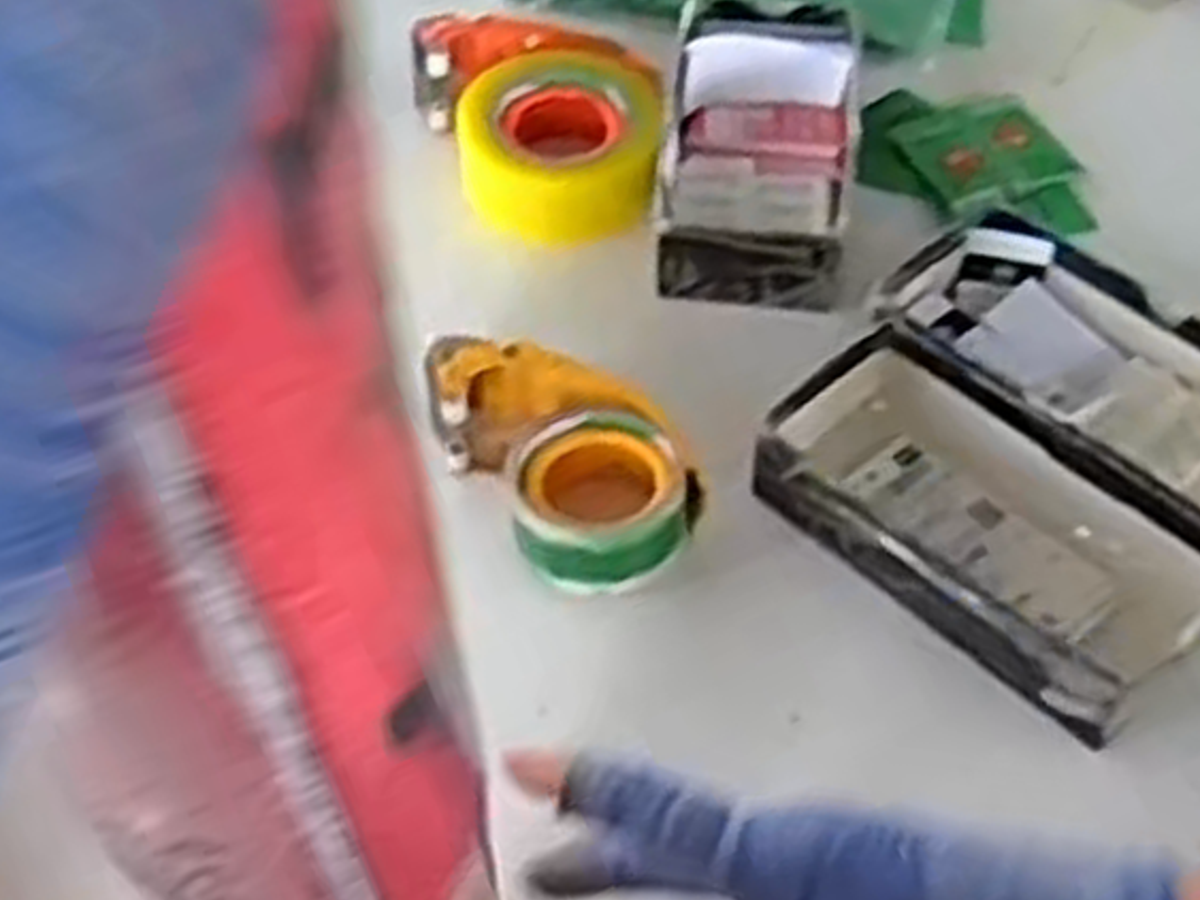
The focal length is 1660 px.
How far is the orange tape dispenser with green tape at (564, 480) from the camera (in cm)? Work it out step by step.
Endpoints: (444, 335), (650, 579)
True size ≈ 15.7 cm
Size in pixels = √((650 − 444)² + (579 − 335)²) = 319 px
Depth = focal length × true size / size in pixels = 1660 × 15.7 / 319 = 81.7 cm
